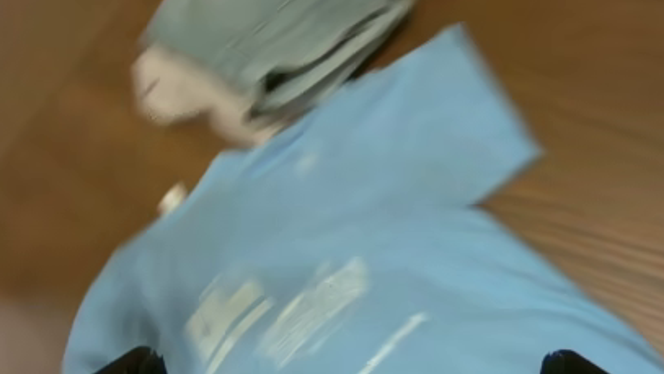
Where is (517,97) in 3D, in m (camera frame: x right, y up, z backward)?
(0.190, 0.092, -0.532)

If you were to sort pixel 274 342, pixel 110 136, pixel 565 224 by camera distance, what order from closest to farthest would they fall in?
pixel 565 224, pixel 274 342, pixel 110 136

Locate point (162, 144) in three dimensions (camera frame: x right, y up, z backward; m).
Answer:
(-0.219, 0.055, -0.693)

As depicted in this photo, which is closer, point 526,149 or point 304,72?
point 526,149

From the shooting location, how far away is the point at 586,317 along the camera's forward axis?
1.405 ft

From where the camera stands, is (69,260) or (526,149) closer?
(526,149)

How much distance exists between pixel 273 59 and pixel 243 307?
26.5 cm

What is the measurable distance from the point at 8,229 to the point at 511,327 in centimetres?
66.7

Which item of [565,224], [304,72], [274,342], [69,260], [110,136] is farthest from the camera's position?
[110,136]

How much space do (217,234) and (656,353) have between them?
43.7cm

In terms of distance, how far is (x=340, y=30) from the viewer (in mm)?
571

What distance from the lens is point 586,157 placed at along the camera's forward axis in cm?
48.2

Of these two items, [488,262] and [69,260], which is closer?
[488,262]

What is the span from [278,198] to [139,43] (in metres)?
0.386

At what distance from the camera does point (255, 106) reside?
22.89 inches

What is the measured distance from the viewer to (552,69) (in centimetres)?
53.1

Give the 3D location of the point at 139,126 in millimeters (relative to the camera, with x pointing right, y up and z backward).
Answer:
(-260, 82, -724)

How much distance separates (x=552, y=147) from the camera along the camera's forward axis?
0.498 metres

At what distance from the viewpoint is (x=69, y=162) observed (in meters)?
0.749

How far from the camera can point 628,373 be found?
1.316ft

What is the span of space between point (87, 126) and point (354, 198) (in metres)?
0.440

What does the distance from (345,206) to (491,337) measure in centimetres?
19.6

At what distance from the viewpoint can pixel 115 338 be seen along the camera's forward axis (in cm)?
59.6
